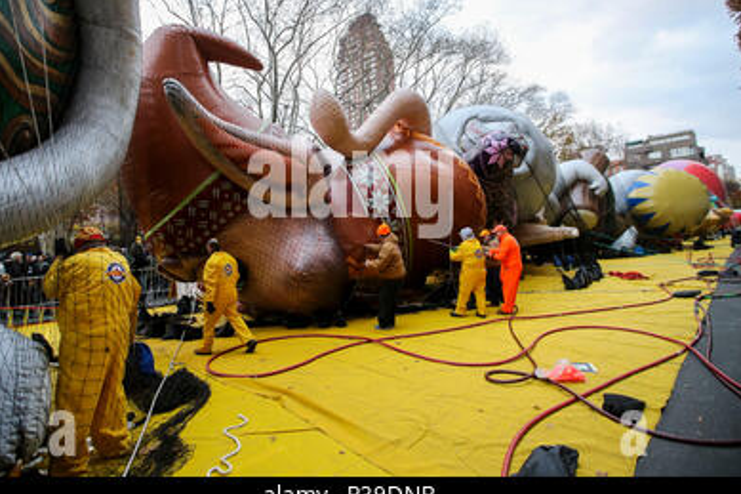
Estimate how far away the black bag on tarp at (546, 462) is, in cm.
212.7
